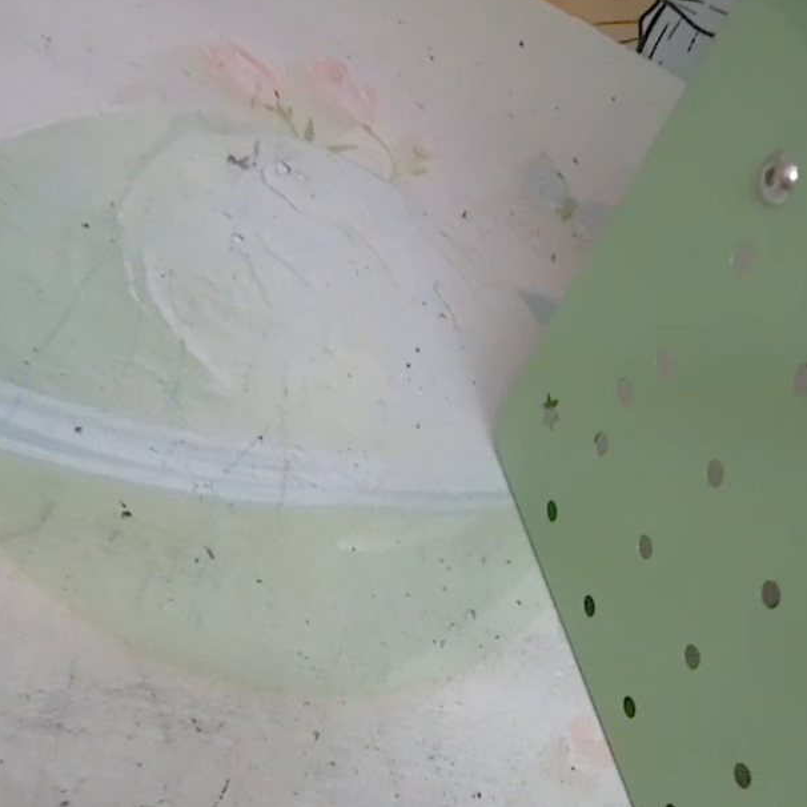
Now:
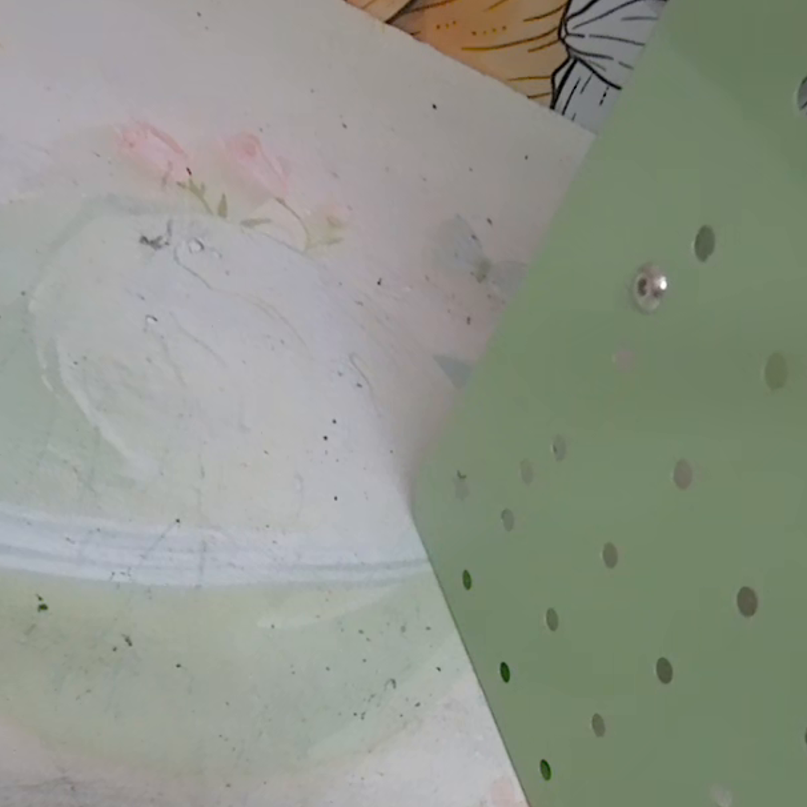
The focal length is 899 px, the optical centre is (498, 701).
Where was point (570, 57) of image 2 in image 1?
[659, 1]
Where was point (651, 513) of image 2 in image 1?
[763, 424]
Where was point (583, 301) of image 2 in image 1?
[698, 202]
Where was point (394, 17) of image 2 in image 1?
out of view
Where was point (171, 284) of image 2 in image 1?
[257, 204]
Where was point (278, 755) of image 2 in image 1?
[358, 677]
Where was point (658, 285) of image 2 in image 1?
[784, 176]
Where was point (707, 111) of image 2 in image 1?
out of view
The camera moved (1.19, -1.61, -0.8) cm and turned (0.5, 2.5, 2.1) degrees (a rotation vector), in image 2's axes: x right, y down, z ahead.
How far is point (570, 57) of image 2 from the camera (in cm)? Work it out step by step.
Match in image 1: (659, 1)
Lens distortion: small, but non-square pixels can throw off triangulation
Depth by eye ≈ 44.9 cm
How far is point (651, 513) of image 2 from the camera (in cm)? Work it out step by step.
Match in image 1: (763, 424)
Lens distortion: small, but non-square pixels can throw off triangulation
Depth by eye ≈ 20.3 cm
